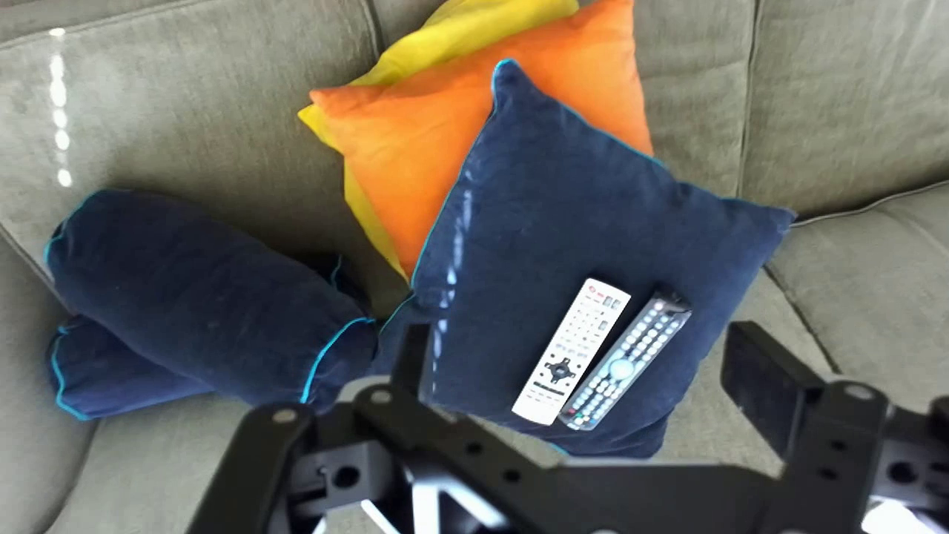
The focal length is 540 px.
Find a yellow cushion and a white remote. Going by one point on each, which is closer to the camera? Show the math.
Yellow cushion: pixel (469, 23), depth ≈ 68.0 cm
White remote: pixel (601, 301), depth ≈ 57.5 cm
Compare the depths: 57.5 < 68.0
Closer to the camera: white remote
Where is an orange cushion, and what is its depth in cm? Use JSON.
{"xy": [403, 127], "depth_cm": 63.9}
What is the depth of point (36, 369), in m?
0.777
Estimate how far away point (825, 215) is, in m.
1.039
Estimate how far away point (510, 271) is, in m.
0.580
